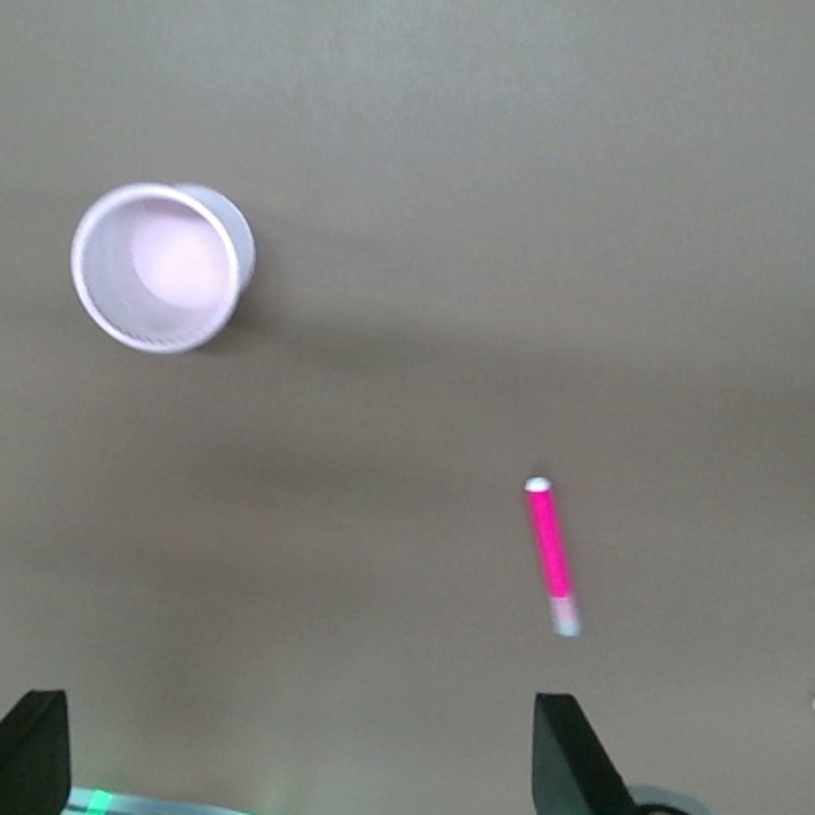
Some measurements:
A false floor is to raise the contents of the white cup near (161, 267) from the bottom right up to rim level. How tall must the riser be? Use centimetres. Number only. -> 9
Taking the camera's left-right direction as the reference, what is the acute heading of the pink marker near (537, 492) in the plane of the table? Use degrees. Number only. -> 75
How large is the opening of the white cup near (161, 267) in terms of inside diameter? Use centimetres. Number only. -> 8
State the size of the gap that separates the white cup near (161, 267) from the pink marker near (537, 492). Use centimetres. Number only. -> 24
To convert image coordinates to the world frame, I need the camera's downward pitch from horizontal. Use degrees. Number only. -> 71
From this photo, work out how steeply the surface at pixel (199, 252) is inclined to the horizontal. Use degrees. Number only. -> 4
